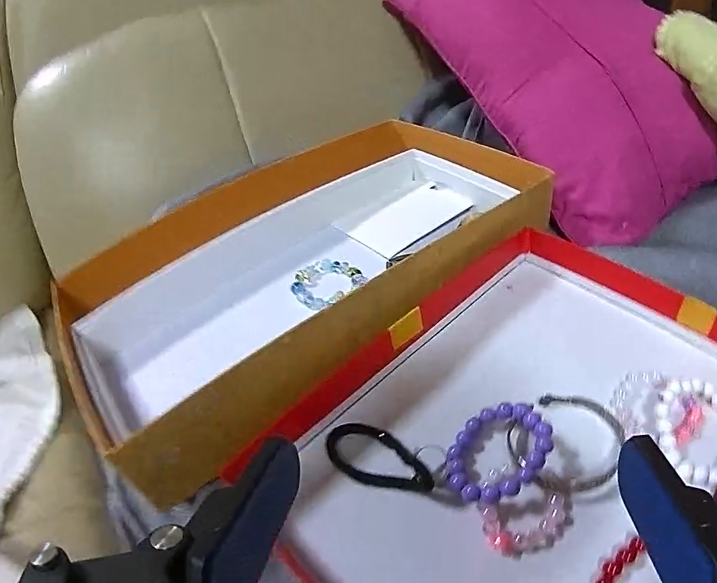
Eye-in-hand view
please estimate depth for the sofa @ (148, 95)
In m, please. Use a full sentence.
The sofa @ (148, 95) sits 0.408 m from the camera.

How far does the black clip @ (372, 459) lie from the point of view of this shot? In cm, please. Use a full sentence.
The black clip @ (372, 459) sits 23.8 cm from the camera.

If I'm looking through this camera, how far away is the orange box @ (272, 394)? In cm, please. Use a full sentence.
Along the camera's viewing axis, the orange box @ (272, 394) is 24.5 cm out.

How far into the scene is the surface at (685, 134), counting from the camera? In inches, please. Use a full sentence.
The surface at (685, 134) has a depth from the camera of 14.4 in.

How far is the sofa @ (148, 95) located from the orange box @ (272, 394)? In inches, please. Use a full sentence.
The actual distance between the sofa @ (148, 95) and the orange box @ (272, 394) is close to 13.4 in.

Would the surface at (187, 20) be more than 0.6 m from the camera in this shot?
no

